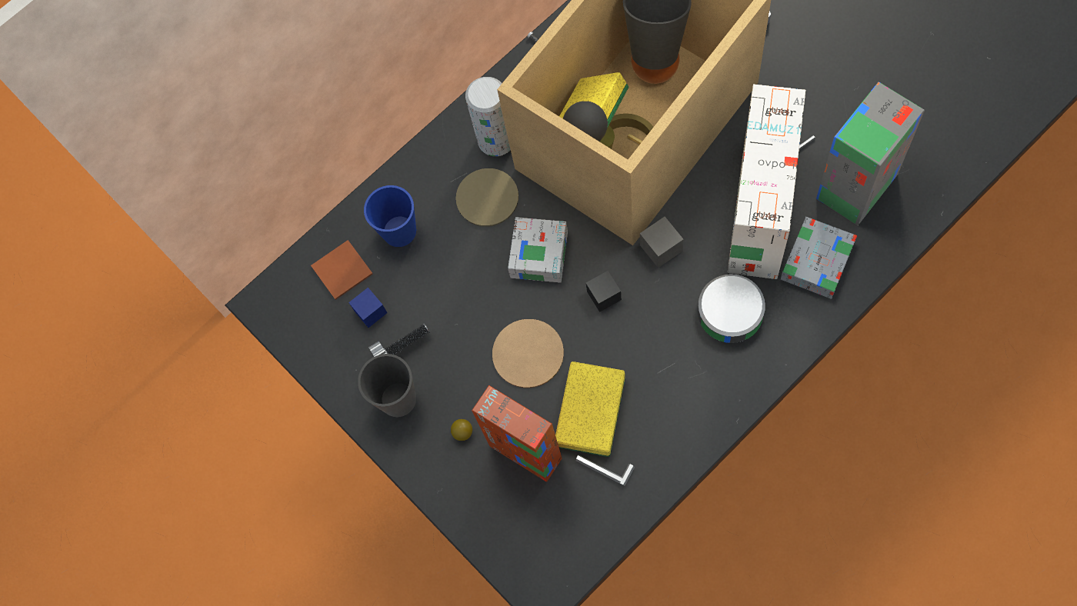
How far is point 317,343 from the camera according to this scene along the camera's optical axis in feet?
5.54

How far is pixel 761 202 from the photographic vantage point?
5.026ft

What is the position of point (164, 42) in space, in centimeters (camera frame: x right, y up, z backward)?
(-51.2, 35.6, -173.4)

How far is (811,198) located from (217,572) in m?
1.23

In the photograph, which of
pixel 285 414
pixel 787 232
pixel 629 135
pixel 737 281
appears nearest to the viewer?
pixel 787 232

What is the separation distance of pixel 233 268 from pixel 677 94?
931 millimetres

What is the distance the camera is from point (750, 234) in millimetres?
1545

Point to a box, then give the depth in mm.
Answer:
(538, 249), 1671 mm

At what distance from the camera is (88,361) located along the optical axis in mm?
2379

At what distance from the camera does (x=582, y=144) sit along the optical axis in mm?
1516

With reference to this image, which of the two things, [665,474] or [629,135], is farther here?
[629,135]

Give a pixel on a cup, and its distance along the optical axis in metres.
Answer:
[388, 384], 1.652 metres

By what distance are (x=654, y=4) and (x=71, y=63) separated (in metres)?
0.76

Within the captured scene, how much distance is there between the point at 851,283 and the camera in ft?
5.44

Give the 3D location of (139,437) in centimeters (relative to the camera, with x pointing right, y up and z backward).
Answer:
(-73.0, -24.7, -231.8)

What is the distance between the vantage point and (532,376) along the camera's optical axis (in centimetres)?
164.5

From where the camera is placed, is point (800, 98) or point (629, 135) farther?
point (629, 135)

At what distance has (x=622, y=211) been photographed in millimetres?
1619

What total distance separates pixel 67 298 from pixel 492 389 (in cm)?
128.9
